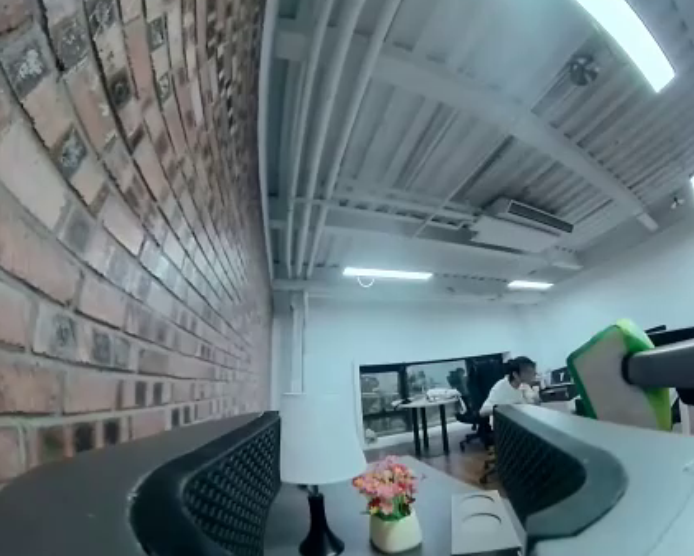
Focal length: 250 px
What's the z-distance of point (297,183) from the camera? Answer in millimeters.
2024

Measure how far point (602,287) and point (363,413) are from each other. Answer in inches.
182.7

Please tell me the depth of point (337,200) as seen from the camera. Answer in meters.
2.437

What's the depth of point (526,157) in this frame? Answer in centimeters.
188.2

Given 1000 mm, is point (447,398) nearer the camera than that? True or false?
False

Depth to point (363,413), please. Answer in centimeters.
376.7

